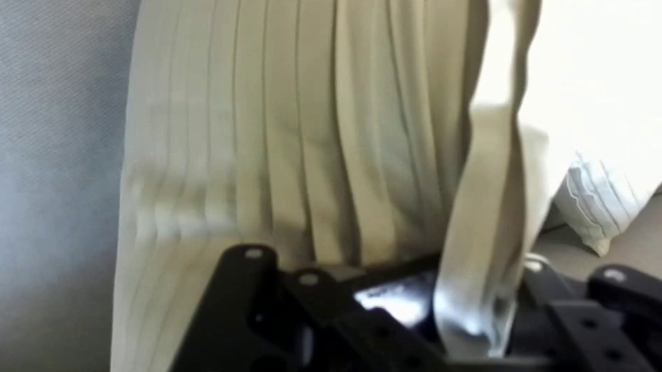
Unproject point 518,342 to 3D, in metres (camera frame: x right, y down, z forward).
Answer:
(0.044, 0.037, 0.120)

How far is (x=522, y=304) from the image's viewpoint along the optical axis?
0.123m

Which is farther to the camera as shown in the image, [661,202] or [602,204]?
[661,202]

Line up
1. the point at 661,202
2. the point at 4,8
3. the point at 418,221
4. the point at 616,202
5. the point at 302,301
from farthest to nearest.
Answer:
the point at 661,202 > the point at 616,202 > the point at 4,8 > the point at 418,221 > the point at 302,301

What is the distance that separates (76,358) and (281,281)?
386 mm

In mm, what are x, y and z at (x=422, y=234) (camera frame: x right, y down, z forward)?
(26, 14, 143)

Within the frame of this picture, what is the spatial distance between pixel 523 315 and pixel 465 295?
1.4 cm

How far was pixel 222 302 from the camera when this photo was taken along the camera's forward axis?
0.358 ft

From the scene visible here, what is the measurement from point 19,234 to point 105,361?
0.127 meters

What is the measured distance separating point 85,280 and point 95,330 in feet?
0.146

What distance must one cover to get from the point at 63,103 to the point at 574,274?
18.38 inches

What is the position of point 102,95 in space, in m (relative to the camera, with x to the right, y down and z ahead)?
(-0.169, -0.067, 0.393)

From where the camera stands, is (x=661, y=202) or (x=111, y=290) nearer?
(x=111, y=290)

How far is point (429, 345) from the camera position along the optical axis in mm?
89

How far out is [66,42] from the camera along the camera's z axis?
0.378m

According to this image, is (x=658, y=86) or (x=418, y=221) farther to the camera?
(x=658, y=86)

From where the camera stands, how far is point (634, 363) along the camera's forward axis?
8.5 cm

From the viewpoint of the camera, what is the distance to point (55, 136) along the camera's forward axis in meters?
0.389

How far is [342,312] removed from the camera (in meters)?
0.106

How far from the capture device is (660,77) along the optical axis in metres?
0.409

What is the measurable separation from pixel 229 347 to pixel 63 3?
14.17 inches

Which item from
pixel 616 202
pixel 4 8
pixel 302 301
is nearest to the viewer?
pixel 302 301

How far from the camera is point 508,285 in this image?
4.80 inches
